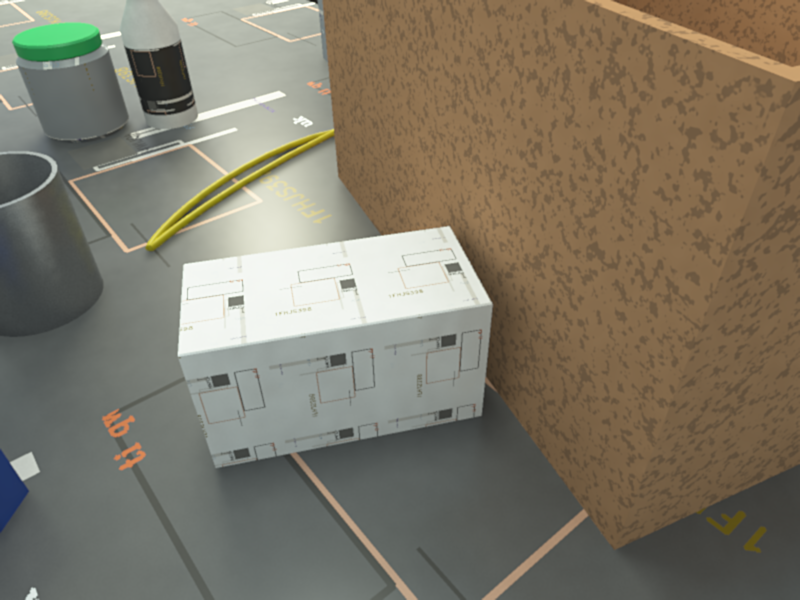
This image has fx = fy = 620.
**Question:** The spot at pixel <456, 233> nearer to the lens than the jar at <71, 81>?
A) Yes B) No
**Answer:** A

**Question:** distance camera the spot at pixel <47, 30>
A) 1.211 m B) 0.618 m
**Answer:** B

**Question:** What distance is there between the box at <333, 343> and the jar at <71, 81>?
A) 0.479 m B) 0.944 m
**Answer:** A

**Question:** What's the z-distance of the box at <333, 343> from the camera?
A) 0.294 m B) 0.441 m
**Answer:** A

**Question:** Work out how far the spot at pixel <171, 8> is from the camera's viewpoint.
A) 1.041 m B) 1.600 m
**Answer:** A

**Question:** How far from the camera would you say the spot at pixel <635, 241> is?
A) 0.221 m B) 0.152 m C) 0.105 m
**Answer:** A

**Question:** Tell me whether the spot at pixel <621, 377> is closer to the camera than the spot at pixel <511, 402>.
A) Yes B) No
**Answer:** A

